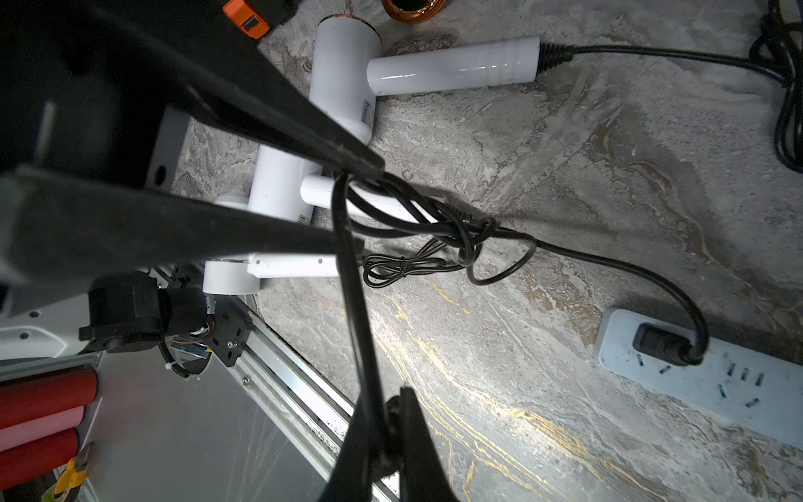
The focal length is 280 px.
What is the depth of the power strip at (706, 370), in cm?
17.4
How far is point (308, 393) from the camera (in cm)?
34.8
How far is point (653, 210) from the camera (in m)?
0.226
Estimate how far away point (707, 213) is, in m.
0.213
